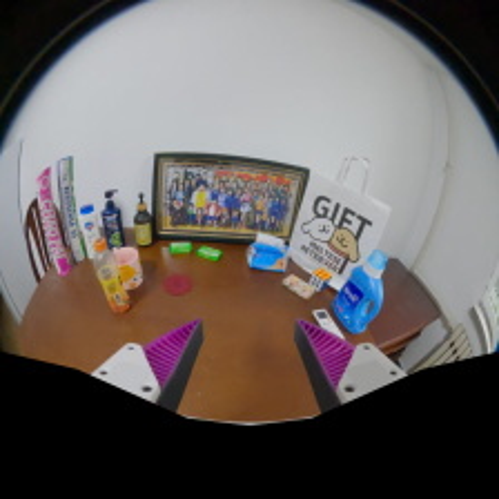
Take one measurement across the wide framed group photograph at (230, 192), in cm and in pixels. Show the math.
Actual size ≈ 33.3 cm
Edges: (228, 239), (232, 156)
Apparent size = √((232 − 228)² + (239 − 156)²) = 83 px
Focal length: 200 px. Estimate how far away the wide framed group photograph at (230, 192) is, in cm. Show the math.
Depth = focal length × actual size ÷ apparent size = 200 × 33.3 ÷ 83 = 80.2 cm
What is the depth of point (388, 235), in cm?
106.3
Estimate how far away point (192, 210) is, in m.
0.741
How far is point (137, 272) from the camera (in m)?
0.497
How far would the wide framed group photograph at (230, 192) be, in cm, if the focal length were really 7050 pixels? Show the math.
Depth = focal length × actual size ÷ apparent size = 7050 × 33.3 ÷ 83 = 2828.5 cm
